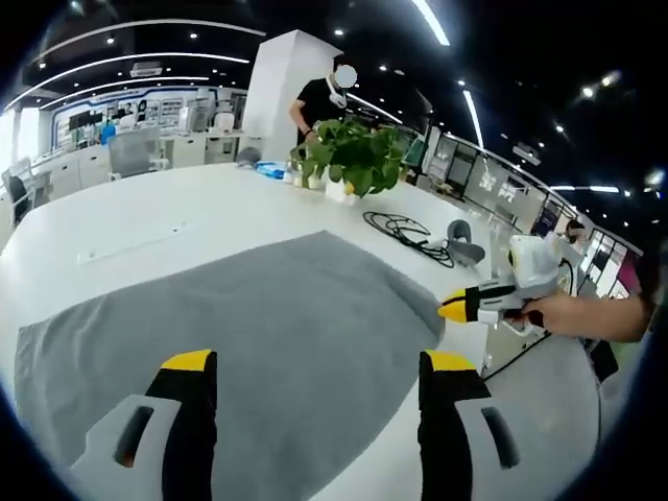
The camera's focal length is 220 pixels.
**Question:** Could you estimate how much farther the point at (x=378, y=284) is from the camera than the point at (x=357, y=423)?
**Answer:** 222 mm

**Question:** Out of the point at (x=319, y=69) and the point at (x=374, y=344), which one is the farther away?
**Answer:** the point at (x=319, y=69)

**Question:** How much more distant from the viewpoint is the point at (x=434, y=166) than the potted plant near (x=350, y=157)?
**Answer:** 4673 mm

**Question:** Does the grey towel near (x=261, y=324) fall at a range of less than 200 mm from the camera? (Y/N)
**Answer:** N

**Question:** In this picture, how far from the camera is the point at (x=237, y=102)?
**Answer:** 4868 mm

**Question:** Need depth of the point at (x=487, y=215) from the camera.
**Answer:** 4600 mm

